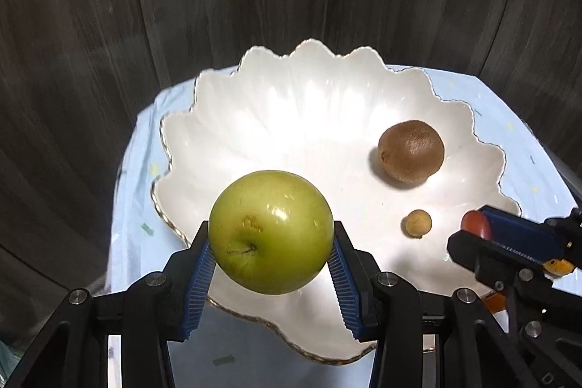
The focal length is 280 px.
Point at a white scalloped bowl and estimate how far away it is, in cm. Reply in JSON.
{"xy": [313, 112], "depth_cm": 28.1}
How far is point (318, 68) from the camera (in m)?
0.275
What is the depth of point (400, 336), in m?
0.052
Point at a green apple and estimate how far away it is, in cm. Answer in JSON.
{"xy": [270, 231], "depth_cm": 8.3}
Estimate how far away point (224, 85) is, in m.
0.237
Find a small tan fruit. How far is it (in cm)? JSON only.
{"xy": [417, 223], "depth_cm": 18.9}
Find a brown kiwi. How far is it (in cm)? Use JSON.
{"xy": [409, 148], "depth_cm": 20.8}
